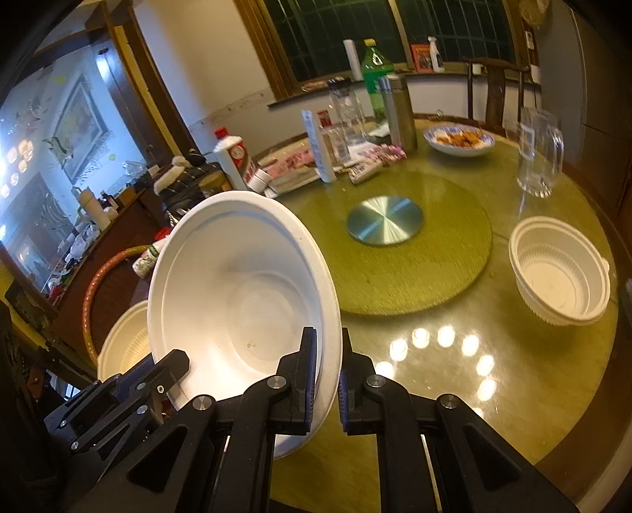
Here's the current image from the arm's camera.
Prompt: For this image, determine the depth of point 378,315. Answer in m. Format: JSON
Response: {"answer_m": 0.267}

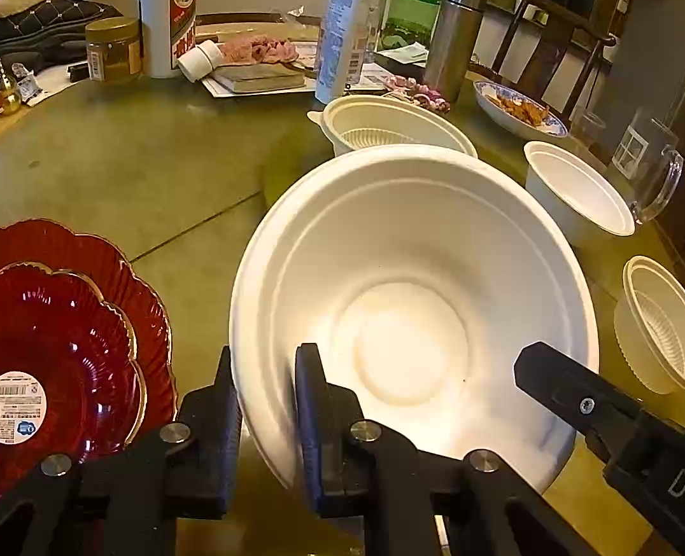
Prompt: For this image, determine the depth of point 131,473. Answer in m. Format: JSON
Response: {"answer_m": 0.060}

